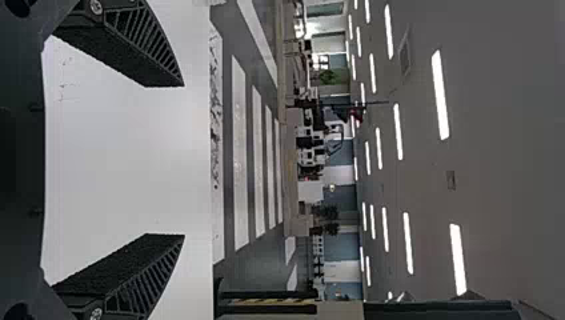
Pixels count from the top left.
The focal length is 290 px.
Work out how far the spot at (308, 127) is from the camera's viewpoint. No need to be exact.
roughly 31 feet
Find the distance between the spot at (439, 138) and the camera. No need to be exact.
roughly 14 feet
what depth is the spot at (309, 135) at
No need to be exact.
roughly 31 feet
